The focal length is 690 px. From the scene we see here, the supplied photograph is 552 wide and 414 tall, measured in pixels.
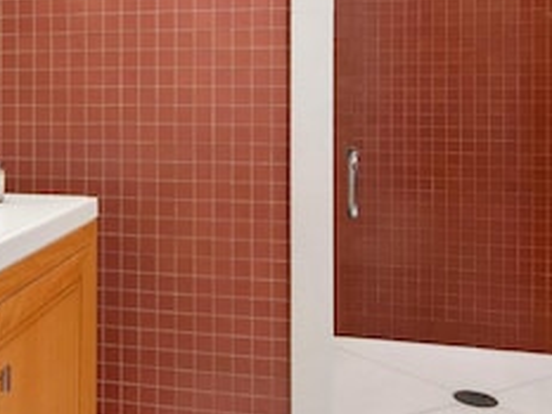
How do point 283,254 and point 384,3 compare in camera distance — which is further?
point 384,3

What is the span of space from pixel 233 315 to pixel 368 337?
0.91 metres

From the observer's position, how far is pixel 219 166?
1.70m

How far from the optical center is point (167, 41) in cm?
165

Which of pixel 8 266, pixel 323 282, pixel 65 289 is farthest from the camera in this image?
pixel 323 282

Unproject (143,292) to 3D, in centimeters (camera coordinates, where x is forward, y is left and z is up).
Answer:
(176, 34, -21)

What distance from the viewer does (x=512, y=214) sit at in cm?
263

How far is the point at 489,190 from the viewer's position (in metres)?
2.61

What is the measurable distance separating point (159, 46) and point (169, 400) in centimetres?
89

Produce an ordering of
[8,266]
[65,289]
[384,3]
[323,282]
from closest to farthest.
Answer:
[8,266]
[65,289]
[323,282]
[384,3]

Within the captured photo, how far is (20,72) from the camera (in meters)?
1.69

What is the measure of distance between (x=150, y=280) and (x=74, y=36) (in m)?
0.65

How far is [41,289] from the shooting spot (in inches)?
48.8

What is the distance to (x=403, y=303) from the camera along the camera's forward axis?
260 cm

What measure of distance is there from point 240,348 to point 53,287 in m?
0.60

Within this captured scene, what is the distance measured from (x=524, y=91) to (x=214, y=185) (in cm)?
136

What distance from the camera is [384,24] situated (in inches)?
94.5

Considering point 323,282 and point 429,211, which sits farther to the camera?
point 429,211

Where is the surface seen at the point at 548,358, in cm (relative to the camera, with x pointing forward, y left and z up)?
(264, -89, -48)

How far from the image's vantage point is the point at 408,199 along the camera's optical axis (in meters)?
2.58

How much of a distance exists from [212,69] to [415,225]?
3.91ft

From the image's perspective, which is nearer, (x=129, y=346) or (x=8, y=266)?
(x=8, y=266)

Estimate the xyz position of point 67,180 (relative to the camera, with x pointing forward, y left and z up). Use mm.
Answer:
(1723, 539, 66)
